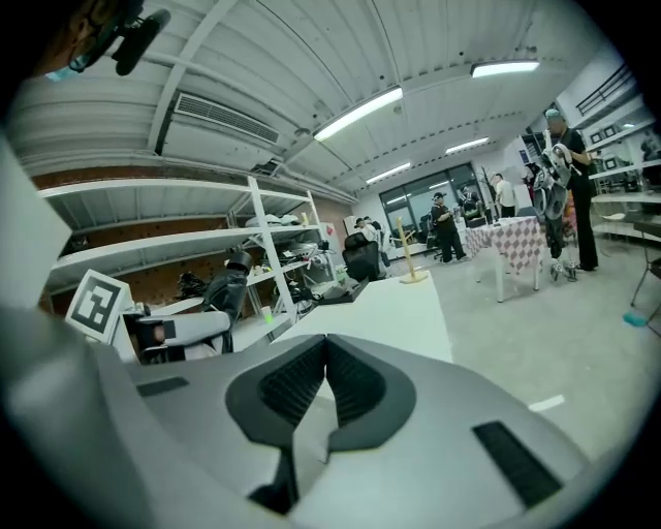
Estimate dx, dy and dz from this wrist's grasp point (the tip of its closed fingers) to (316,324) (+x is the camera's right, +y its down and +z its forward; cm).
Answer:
(-4.7, 22.2, 52.2)

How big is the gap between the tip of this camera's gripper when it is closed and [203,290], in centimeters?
108.8

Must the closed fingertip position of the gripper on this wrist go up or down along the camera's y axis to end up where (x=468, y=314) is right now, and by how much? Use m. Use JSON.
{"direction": "down", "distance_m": 0.503}

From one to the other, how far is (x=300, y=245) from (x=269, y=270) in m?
0.598

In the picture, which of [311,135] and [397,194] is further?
[397,194]

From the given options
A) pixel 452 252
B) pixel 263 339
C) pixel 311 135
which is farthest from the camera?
pixel 452 252

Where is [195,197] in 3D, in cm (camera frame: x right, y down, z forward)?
(-118.6, -55.3, 107.7)

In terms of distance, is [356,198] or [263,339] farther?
[356,198]

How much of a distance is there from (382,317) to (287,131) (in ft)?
8.504

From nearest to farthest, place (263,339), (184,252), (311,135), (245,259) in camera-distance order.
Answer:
(245,259) → (184,252) → (263,339) → (311,135)

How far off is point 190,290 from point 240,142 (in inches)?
65.36

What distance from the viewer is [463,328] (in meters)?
1.103

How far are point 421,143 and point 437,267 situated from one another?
2.868m

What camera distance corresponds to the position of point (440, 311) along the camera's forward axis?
40.0cm

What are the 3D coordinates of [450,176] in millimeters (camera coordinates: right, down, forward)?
(3848, -2661, 3839)

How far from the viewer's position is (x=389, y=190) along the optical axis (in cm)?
467.7

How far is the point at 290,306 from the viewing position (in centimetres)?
144.1

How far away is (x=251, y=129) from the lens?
1.333 meters

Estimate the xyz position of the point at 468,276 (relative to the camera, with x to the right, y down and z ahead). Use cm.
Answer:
(218.7, 25.7, 196.5)

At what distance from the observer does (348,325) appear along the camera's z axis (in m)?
0.537

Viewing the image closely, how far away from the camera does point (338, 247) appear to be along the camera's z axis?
8.575 feet

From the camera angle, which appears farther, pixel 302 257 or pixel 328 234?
pixel 328 234

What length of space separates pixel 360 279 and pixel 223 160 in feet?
7.709

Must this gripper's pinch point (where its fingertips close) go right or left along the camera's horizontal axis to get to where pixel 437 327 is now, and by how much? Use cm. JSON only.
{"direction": "right", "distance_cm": 29.1}

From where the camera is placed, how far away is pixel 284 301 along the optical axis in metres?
1.408

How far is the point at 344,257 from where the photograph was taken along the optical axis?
84.38 inches

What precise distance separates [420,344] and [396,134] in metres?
3.664
